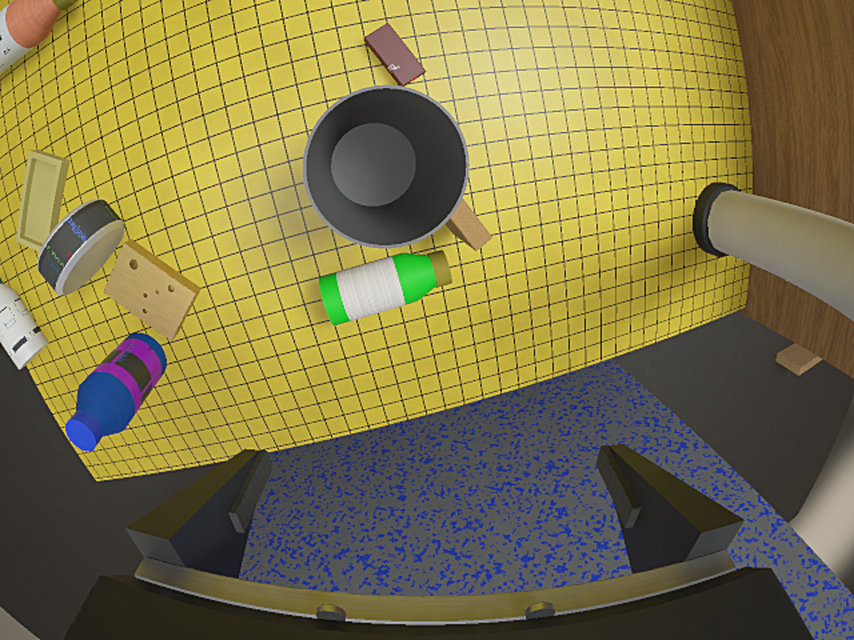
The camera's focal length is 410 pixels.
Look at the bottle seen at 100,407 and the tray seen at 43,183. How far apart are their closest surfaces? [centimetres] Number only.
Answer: 12.0
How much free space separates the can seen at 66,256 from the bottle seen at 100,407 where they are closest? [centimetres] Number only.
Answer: 6.6
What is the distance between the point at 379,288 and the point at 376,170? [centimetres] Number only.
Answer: 10.0
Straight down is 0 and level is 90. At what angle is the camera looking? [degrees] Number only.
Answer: 25
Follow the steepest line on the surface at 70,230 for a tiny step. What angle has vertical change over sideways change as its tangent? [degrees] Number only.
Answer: 37
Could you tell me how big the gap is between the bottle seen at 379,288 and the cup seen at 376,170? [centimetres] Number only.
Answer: 3.7
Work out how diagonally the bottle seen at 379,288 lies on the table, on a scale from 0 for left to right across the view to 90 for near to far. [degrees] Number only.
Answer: 14
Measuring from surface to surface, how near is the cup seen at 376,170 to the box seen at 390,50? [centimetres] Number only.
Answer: 3.1
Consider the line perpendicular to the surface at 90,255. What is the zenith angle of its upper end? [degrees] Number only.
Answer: 89
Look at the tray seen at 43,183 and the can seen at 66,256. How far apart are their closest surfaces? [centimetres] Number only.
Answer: 3.4
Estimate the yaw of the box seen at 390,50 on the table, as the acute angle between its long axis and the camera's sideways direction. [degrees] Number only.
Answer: 54
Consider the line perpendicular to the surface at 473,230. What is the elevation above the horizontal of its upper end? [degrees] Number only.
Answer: 89
